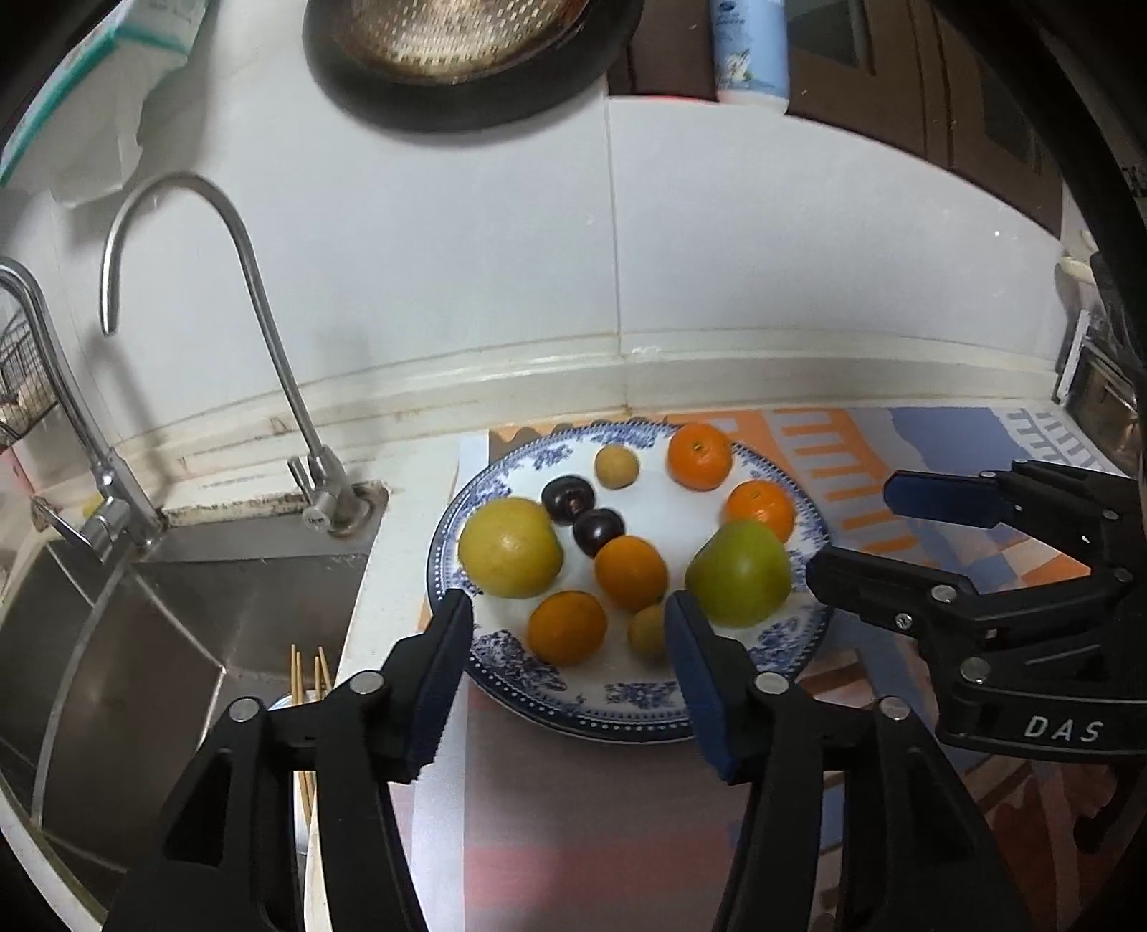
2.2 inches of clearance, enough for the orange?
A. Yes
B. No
A
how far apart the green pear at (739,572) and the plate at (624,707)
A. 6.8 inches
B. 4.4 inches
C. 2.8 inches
C
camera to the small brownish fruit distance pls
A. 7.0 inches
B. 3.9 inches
A
